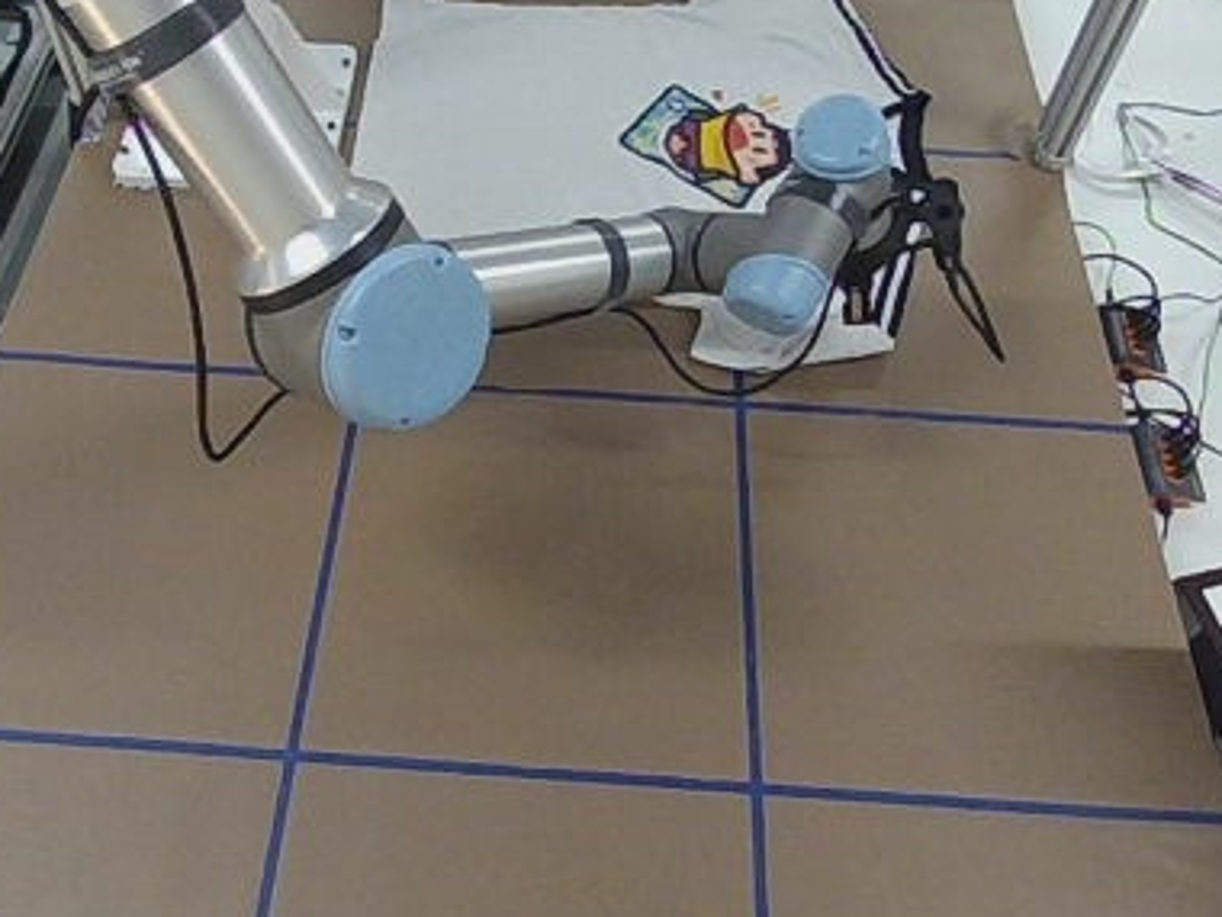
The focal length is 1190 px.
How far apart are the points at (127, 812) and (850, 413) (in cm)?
78.8
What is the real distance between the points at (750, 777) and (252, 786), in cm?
42.4
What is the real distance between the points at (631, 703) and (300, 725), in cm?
29.2
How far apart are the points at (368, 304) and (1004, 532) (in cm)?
74.9
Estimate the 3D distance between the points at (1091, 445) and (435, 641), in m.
0.696
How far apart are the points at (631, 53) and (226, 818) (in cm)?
107.1
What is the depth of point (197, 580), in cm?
112.0
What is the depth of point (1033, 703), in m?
1.055
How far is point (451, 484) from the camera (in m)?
1.183
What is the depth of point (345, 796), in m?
1.005
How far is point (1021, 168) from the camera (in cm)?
143.9
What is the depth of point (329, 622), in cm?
109.8
